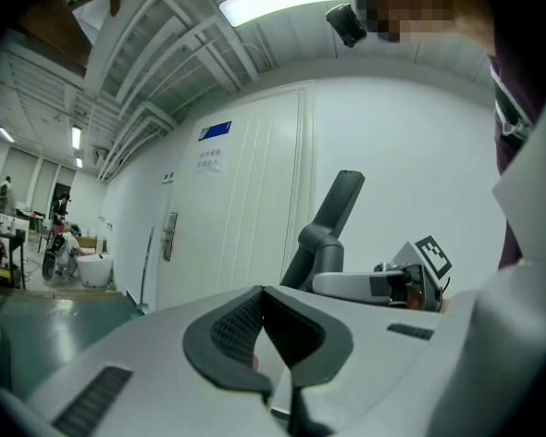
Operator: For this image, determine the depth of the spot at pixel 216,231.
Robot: Around 71.5 centimetres.
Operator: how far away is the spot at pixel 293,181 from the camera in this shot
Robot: It's about 64.4 centimetres away.
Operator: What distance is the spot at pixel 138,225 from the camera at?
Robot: 117.5 centimetres or so.
